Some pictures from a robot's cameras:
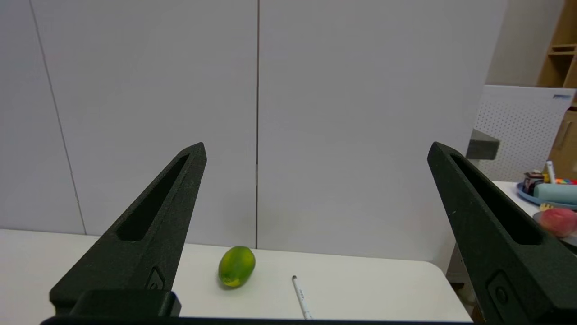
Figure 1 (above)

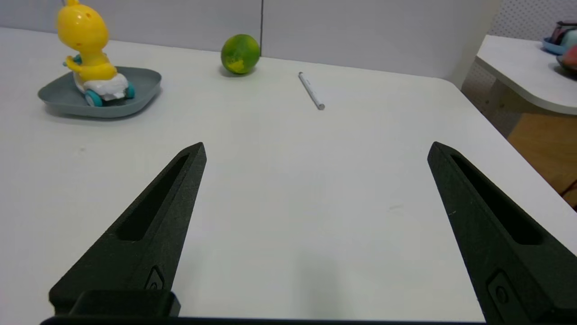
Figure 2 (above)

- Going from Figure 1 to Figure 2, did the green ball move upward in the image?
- yes
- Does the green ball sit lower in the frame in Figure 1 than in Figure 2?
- yes
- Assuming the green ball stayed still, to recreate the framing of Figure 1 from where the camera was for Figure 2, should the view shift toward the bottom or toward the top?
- toward the top
